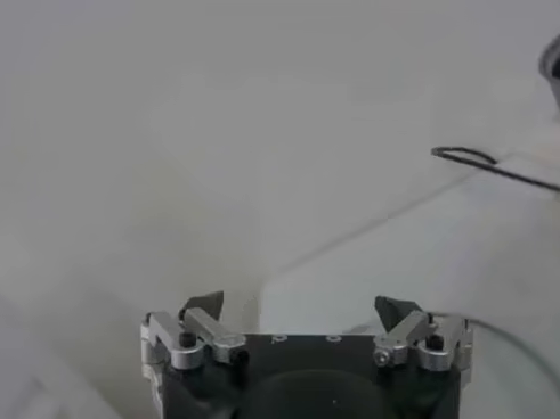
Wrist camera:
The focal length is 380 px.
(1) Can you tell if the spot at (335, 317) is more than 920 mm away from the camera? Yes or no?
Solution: No
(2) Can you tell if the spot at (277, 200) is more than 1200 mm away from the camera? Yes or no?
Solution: No
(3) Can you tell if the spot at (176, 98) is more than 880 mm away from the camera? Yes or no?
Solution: No
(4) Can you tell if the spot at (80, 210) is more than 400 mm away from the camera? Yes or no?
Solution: Yes
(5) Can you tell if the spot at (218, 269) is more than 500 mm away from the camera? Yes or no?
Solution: Yes
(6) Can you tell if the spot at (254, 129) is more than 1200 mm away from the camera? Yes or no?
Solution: No
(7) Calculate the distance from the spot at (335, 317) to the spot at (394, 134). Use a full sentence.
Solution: The distance from the spot at (335, 317) to the spot at (394, 134) is 292 mm.
